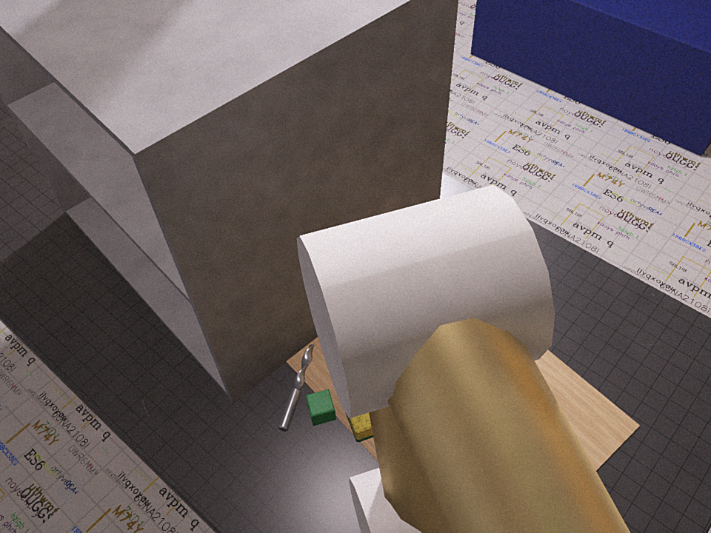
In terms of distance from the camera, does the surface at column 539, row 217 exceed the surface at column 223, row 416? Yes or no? Yes.
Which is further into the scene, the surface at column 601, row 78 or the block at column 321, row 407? The surface at column 601, row 78.
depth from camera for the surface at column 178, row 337 79 cm.
